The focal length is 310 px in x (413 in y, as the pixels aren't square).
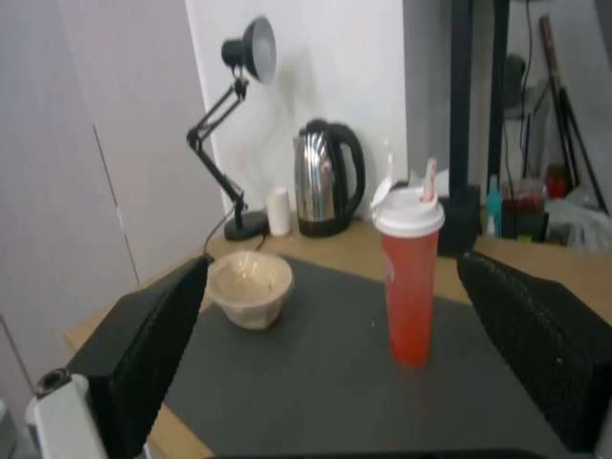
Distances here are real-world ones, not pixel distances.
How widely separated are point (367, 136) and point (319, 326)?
468mm

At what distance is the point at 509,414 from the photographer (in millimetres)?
381

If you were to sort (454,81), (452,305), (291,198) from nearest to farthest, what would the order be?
(452,305), (454,81), (291,198)

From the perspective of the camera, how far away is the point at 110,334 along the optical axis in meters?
0.081

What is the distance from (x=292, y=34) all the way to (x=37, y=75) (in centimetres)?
81.4

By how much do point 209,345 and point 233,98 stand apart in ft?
2.574

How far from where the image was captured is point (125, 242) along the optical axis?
119.6 cm

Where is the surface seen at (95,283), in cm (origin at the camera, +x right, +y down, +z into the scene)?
(-79.8, 14.3, 115.2)

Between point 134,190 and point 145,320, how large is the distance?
1276 mm

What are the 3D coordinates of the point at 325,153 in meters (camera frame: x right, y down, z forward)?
(0.050, -0.158, 0.829)

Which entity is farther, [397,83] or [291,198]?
[291,198]

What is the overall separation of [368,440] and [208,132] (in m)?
0.797

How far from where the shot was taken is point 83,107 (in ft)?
3.435

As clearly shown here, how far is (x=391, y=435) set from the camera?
0.381m

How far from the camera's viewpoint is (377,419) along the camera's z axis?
40.3 centimetres

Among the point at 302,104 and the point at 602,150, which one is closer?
the point at 302,104

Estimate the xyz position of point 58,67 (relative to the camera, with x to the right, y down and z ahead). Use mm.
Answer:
(-808, -405, 990)

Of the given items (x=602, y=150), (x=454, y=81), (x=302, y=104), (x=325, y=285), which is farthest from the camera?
(x=602, y=150)

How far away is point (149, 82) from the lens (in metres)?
1.159

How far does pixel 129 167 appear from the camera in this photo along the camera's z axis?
1.165 meters

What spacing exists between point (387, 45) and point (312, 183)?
0.320 metres

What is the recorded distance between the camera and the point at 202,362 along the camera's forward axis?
534mm

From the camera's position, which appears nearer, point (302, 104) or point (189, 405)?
point (189, 405)
